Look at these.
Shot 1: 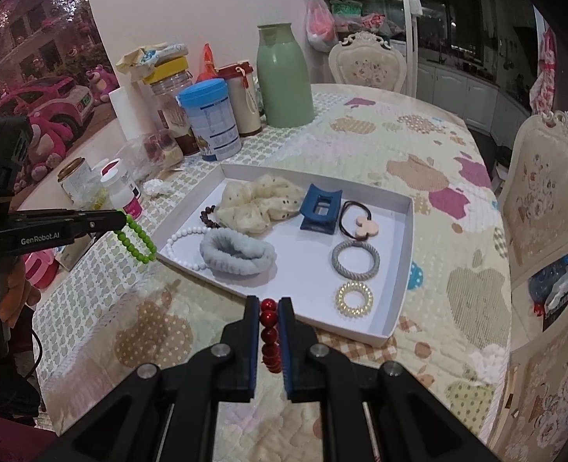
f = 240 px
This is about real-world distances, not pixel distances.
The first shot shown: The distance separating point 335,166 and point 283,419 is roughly 40.0 centimetres.
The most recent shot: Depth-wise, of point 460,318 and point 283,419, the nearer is point 283,419.
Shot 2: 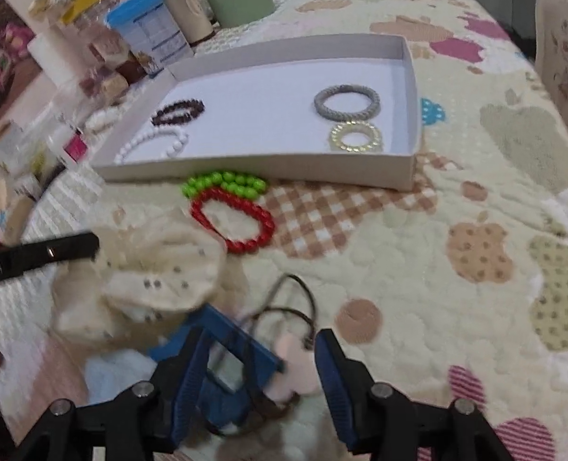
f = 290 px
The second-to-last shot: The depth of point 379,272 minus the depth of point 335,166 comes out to -15.8 centimetres.
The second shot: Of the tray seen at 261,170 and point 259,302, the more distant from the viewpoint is the tray seen at 261,170.
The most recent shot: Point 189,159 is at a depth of 21.6 centimetres.
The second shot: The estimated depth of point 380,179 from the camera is 18.5 centimetres.
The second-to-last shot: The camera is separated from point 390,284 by 25.6 centimetres.
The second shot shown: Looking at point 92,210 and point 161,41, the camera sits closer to point 92,210.
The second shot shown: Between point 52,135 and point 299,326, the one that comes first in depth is point 299,326.
